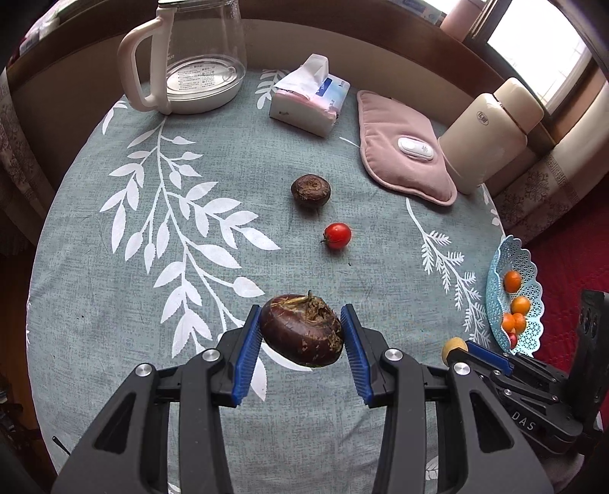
[request] How far does the camera sit from the light blue lattice fruit basket, in meters?
[reply] 0.229 m
[request] Across, is the cherry tomato bigger than 0.013 m?
[reply] yes
[request] For the tissue pack and the cherry tomato, whose distance to the camera is larger?
[reply] the tissue pack
